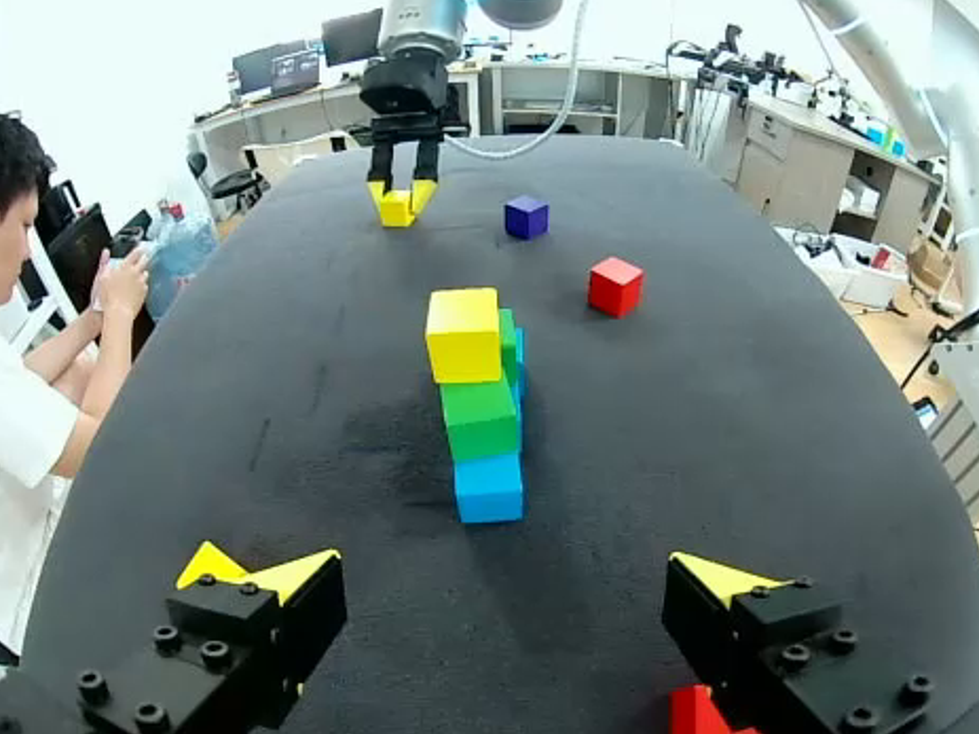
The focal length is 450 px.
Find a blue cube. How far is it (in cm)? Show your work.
Pixel: (489, 483)
Endpoints: (455, 494), (520, 486)
Size in pixels = sqrt((520 - 455)^2 + (494 - 486)^2) = 65 px
Actual size: about 3.0 cm
Depth = focal length * actual size / size in pixels = 450 * 3.0 / 65 = 20.8 cm
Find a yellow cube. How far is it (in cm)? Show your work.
Pixel: (466, 314)
Endpoints: (463, 290), (463, 381)
Size in pixels = 381 - 290 = 91 px
Actual size: about 4.1 cm
Depth = focal length * actual size / size in pixels = 450 * 4.1 / 91 = 20.3 cm
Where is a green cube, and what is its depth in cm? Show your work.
Pixel: (478, 409)
Endpoints: (475, 383), (486, 454)
Size in pixels = sqrt((486 - 475)^2 + (454 - 383)^2) = 72 px
Actual size: about 3.3 cm
Depth = focal length * actual size / size in pixels = 450 * 3.3 / 72 = 20.6 cm
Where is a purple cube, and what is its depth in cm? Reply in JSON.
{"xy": [527, 216], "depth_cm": 39.1}
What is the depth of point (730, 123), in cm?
176.6
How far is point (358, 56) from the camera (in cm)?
210.4
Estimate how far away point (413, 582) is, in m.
0.198
